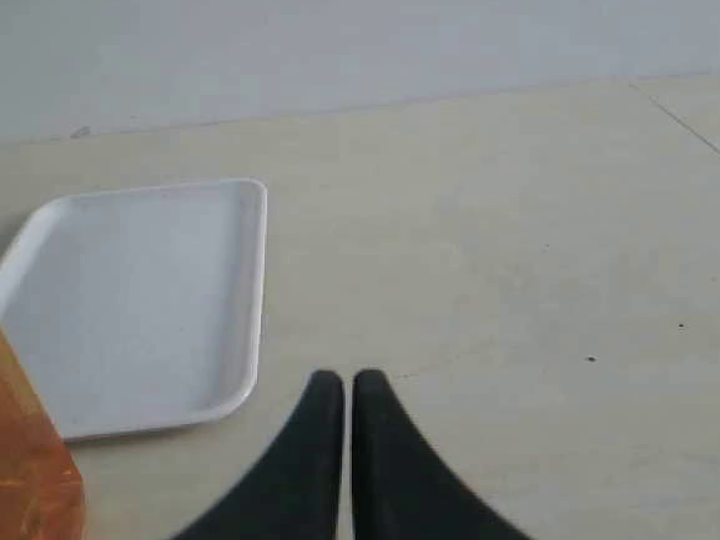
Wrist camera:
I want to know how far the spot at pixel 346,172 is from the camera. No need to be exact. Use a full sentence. Looking through the camera, the spot at pixel 346,172 is about 22 inches away.
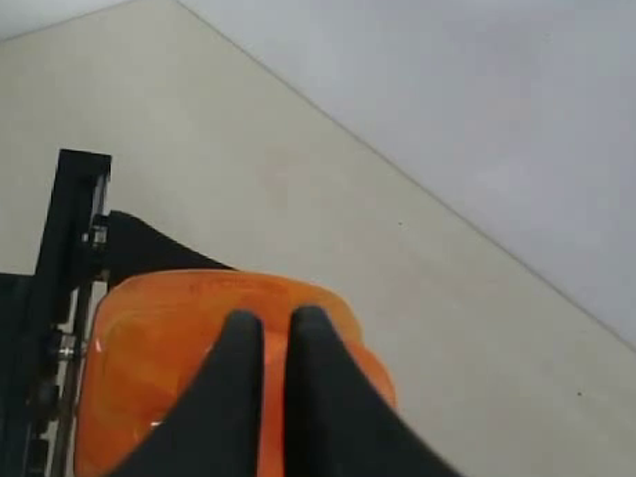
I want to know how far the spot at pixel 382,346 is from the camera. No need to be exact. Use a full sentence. Looking through the camera, the spot at pixel 382,346 is about 18 inches away.
